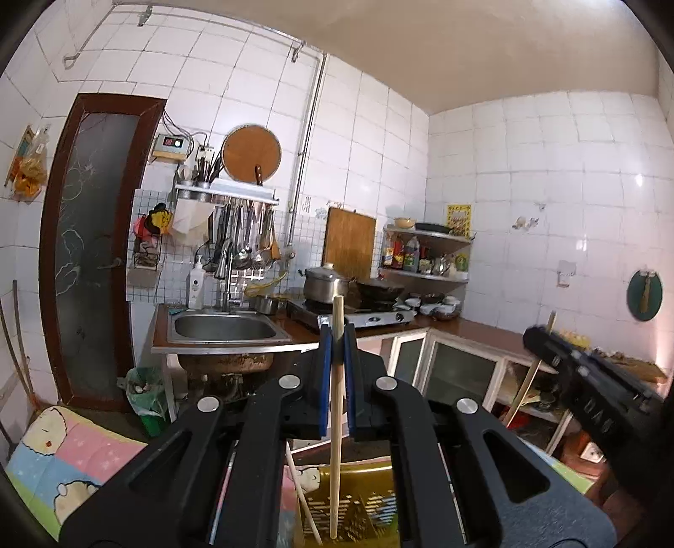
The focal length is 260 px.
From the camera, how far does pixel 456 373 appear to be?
1.402 meters

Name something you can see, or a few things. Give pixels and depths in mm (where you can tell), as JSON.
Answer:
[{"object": "pale wooden chopstick", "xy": [335, 422]}, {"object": "steel sink", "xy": [225, 329], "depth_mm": 1063}, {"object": "yellow slotted utensil basket", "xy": [362, 510]}, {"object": "hanging utensil rack", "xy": [244, 236], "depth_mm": 1356}, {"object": "pastel patterned cloth", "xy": [67, 455]}]

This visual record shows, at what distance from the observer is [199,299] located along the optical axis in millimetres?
1251

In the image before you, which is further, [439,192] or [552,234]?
[439,192]

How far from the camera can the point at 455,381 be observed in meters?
1.402

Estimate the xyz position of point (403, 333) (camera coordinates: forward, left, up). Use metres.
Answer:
(1.440, -0.386, -0.374)

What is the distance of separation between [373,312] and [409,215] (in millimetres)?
1194

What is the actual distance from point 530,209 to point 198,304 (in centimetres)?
231.6

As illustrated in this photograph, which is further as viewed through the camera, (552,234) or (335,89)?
(335,89)

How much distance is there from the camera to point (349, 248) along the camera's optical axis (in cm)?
185.9

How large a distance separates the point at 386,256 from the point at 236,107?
1.540m

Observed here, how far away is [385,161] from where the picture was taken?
2022mm

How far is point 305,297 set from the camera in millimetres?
1386

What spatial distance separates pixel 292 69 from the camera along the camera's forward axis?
55.84 inches

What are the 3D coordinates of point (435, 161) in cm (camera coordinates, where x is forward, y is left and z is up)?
(228.8, -97.0, 105.1)

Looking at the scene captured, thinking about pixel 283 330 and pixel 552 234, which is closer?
pixel 283 330

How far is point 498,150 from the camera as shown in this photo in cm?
173.9

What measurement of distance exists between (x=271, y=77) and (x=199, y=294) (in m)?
1.437
